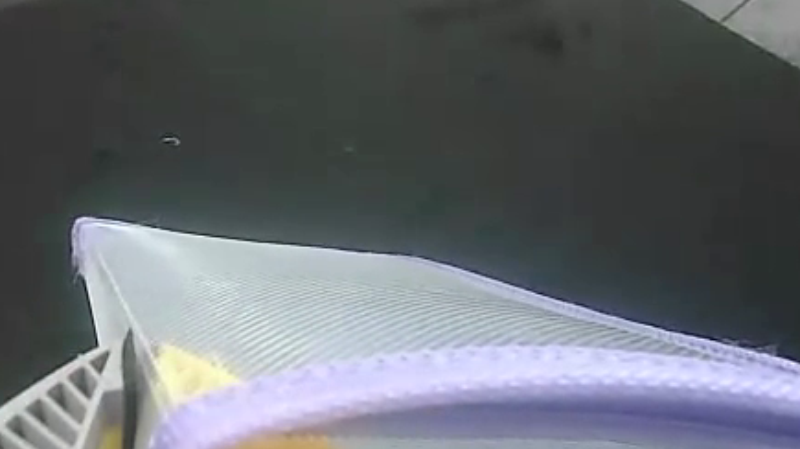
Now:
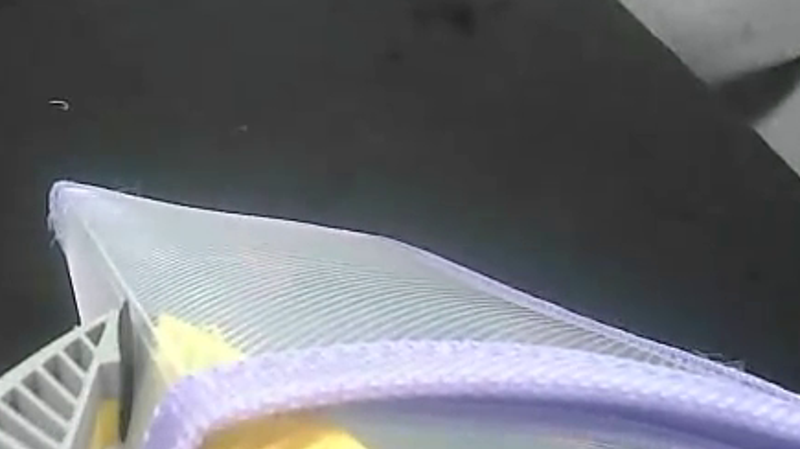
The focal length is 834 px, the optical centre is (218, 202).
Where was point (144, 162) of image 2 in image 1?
[251, 184]
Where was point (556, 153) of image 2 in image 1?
[664, 153]
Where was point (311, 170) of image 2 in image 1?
[414, 181]
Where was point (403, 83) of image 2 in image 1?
[498, 103]
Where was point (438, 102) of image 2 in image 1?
[535, 116]
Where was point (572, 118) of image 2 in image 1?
[677, 122]
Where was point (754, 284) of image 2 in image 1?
out of view
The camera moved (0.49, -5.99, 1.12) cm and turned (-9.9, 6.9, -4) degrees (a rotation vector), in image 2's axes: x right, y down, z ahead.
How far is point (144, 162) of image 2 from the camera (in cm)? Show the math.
Match in image 1: (251, 184)
Lens distortion: small
Corrected for the turn = (251, 184) rotated by (9.9, -6.9, 4) degrees = (156, 36)
Parallax in y = 36 - 162 = -126 px
Pixels from centre = 36 - 202 = -166 px
Depth = (focal length * move down - pixels from centre * move ahead) / parallax = (834 * (-5.99) - (-166) * 1.12) / (-126) = (-4995.66 - (-185.92)) / (-126) = -4809.74 / (-126) = 38.2 cm
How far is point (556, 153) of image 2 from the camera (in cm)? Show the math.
Match in image 1: (664, 153)
Lens distortion: small
Corrected for the turn = (664, 153) rotated by (9.9, -6.9, 4) degrees = (557, 39)
Parallax in y = 39 - 153 = -114 px
Pixels from centre = 39 - 202 = -163 px
Depth = (focal length * move down - pixels from centre * move ahead) / parallax = (834 * (-5.99) - (-163) * 1.12) / (-114) = (-4995.66 - (-182.56)) / (-114) = -4813.1 / (-114) = 42.2 cm
